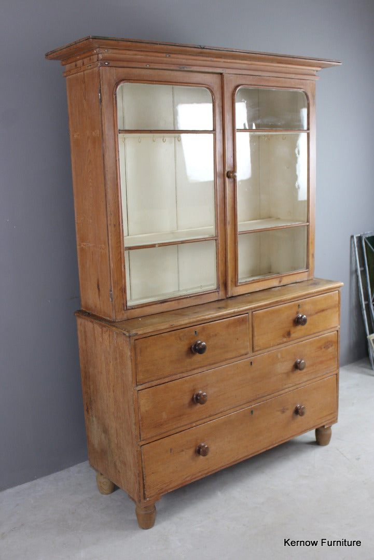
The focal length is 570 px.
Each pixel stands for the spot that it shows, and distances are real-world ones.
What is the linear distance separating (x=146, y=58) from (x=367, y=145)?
6.98ft

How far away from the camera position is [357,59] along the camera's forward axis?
352cm

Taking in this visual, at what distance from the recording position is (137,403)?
2074 mm

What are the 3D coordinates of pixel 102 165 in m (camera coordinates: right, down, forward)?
(-0.30, -0.41, 2.04)

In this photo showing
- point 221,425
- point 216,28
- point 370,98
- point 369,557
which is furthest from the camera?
point 370,98

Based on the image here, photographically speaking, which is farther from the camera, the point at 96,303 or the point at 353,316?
the point at 353,316

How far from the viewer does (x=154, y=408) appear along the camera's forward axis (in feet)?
6.96

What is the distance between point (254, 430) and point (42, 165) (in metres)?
1.44

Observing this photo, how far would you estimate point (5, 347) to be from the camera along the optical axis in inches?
94.3

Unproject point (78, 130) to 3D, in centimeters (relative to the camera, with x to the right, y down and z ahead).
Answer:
(-41, -57, 216)

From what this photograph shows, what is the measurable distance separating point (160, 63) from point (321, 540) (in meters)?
1.84

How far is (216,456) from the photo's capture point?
7.68 feet

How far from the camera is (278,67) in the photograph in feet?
7.91

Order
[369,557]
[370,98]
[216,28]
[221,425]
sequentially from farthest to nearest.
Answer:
[370,98]
[216,28]
[221,425]
[369,557]

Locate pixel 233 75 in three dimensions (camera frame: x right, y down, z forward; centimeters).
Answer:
(19, -82, 229)

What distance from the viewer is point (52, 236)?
8.04 feet

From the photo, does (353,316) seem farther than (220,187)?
Yes

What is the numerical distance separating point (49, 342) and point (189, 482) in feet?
2.78

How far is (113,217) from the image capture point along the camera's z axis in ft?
6.79

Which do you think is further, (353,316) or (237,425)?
(353,316)

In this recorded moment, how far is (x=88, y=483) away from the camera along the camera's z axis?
2521 mm

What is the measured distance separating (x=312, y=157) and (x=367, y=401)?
1.45m

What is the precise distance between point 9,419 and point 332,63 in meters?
2.11
